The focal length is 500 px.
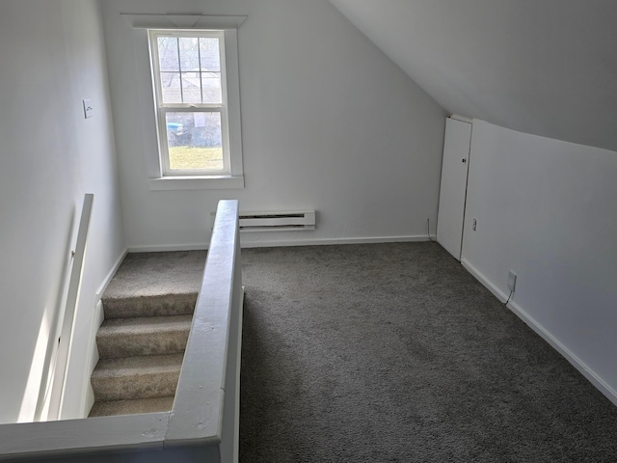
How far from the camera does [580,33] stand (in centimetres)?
146

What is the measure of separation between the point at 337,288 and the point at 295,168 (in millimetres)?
1232

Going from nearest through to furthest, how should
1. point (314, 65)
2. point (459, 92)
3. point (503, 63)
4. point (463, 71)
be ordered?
1. point (503, 63)
2. point (463, 71)
3. point (459, 92)
4. point (314, 65)

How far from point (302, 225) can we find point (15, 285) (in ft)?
8.48

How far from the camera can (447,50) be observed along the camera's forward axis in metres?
2.65

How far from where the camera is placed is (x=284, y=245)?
15.0ft

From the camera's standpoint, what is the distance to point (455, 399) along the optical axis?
2.43 m

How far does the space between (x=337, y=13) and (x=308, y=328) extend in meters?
2.50

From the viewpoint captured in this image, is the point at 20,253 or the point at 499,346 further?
the point at 499,346

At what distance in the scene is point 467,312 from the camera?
10.8 feet

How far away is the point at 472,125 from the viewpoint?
379 cm

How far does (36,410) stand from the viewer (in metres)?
2.46

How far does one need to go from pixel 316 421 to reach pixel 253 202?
8.06ft

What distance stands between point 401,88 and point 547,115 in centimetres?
201

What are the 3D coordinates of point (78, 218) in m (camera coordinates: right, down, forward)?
(-1.45, -0.08, 3.17)

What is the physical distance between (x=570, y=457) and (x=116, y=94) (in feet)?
12.6

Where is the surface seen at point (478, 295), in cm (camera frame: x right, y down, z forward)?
(119, 45, 353)

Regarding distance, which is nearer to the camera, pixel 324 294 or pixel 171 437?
pixel 171 437

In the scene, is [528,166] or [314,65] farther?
[314,65]

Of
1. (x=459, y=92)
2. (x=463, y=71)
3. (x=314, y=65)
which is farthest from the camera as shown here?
(x=314, y=65)

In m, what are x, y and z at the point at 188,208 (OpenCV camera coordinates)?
(-1.04, -0.20, 4.37)

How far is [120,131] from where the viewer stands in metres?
4.11

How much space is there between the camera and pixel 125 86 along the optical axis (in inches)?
158
